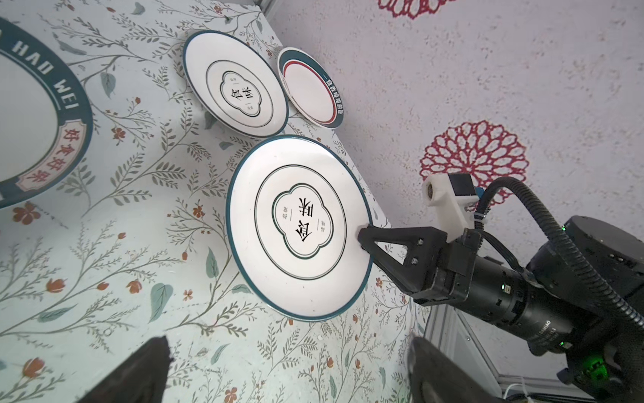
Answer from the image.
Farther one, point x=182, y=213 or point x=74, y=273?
Point x=182, y=213 is farther.

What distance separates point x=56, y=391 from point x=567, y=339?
Roughly 41.7 centimeters in a straight line.

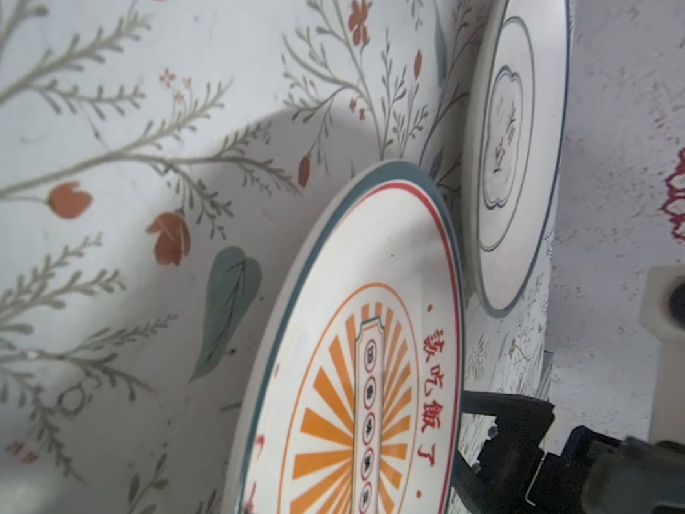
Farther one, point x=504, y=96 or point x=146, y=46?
Point x=504, y=96 is farther.

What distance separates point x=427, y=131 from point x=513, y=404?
Roughly 13.7 centimeters in a straight line.

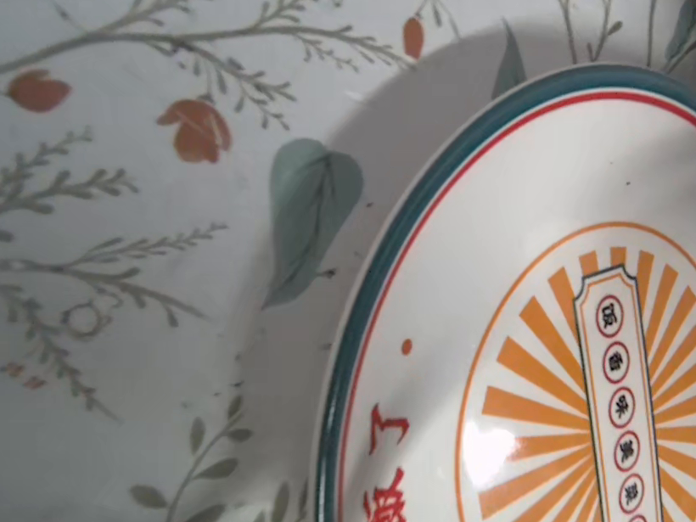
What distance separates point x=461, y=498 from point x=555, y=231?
Roughly 6.6 centimeters in a straight line.

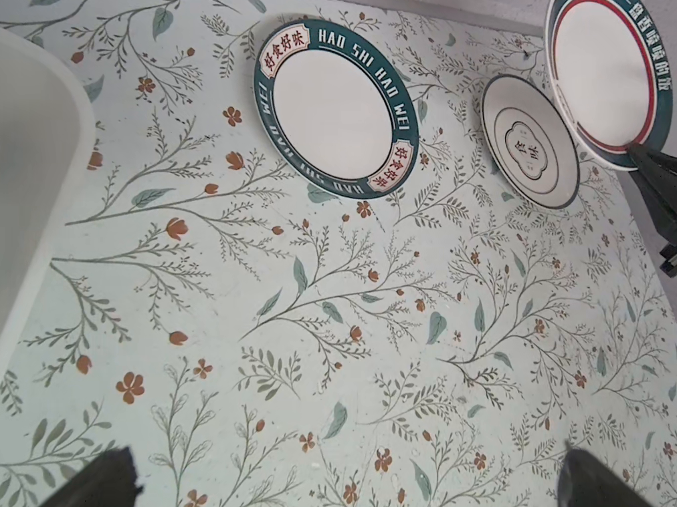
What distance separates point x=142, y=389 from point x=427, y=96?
Roughly 40.5 centimeters in a straight line.

